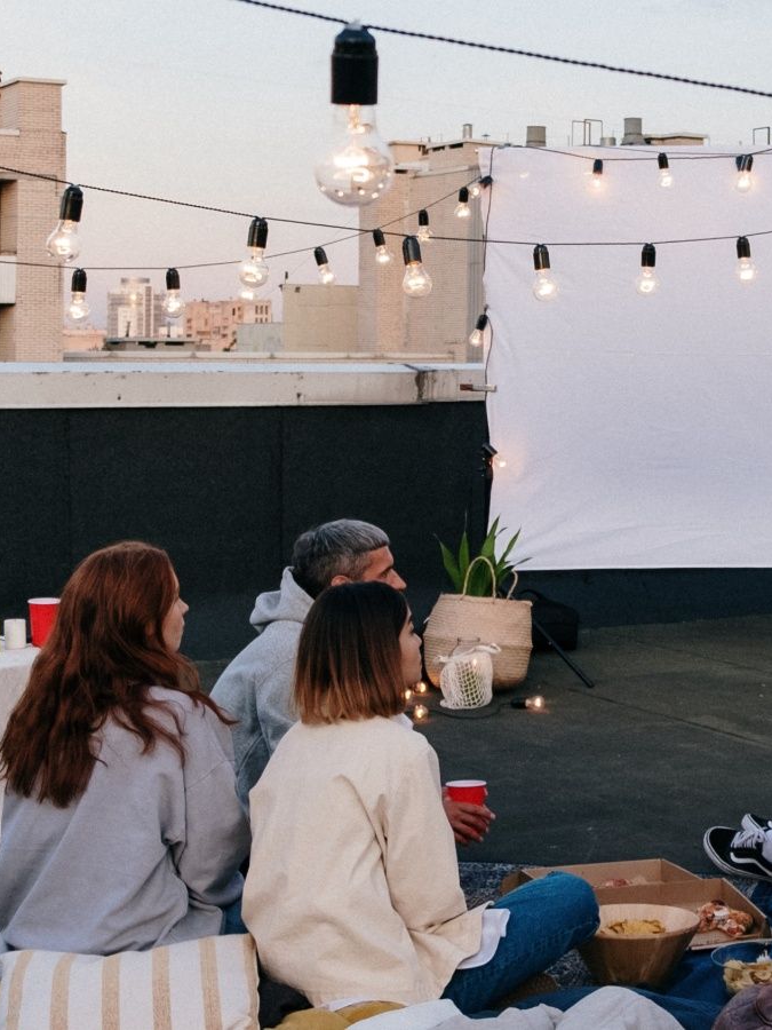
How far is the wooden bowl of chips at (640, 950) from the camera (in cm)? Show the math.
Edge pixels: (582, 946), (689, 946)
Physical span ≈ 25.4 cm
Apparent span = 689 − 582 = 107 px
Focal length ≈ 1790 px
Distance = focal length × physical span ÷ apparent span = 1790 × 25.4 ÷ 107 = 424.9 cm
